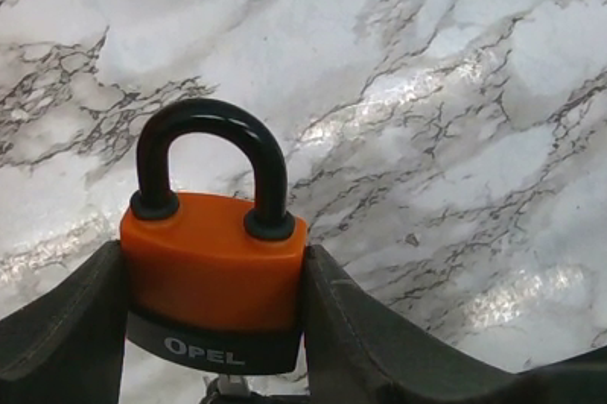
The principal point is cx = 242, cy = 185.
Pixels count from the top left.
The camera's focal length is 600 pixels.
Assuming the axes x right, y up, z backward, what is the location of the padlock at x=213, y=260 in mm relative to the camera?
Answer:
(-6, -17, -131)
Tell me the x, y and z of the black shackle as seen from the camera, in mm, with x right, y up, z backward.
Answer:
(-5, 14, -125)
